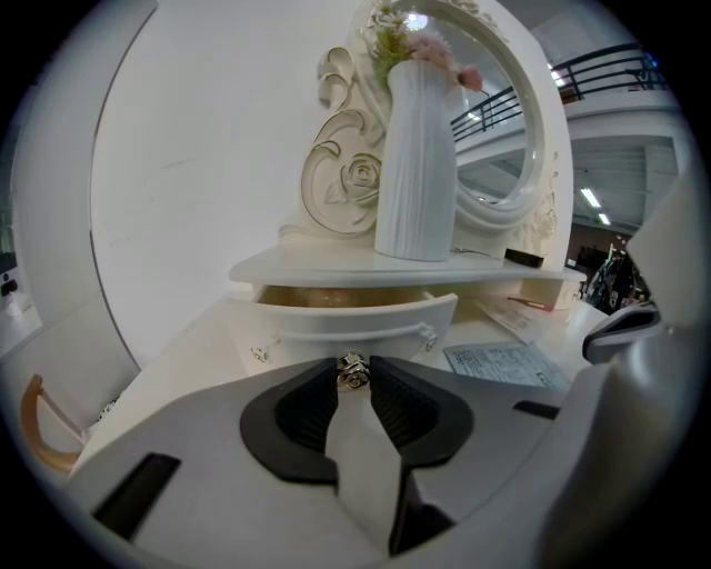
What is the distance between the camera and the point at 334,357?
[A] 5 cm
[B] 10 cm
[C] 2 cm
B
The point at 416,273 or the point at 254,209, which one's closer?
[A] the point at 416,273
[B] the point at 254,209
A
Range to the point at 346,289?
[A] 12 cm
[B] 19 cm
A
